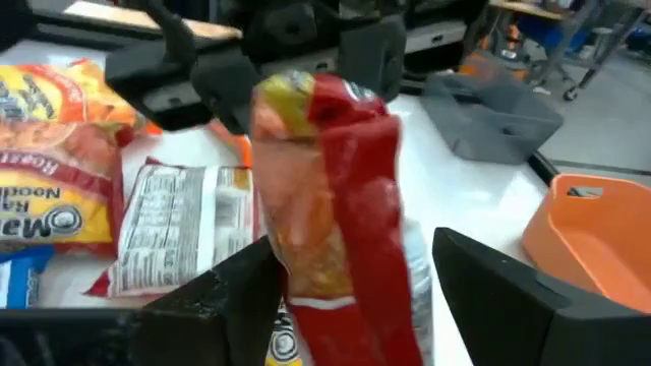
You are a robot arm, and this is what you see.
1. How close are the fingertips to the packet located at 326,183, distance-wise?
0.044 m
